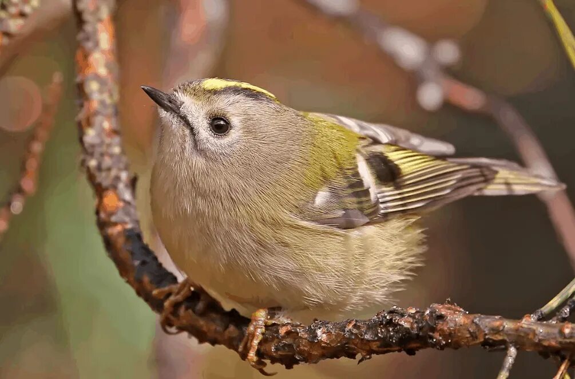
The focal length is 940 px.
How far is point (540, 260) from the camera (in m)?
0.256
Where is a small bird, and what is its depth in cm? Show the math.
Position in the image: (300, 199)
Edge pixels: (150, 184), (562, 187)
Size in pixels = √((562 − 150)² + (187 − 184)²) = 412 px
Real size ≈ 7.8 cm
Depth = focal length × real size ÷ size in pixels = 940 × 7.8 ÷ 412 = 17.8 cm
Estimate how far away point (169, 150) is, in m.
0.175
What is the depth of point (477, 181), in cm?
20.6
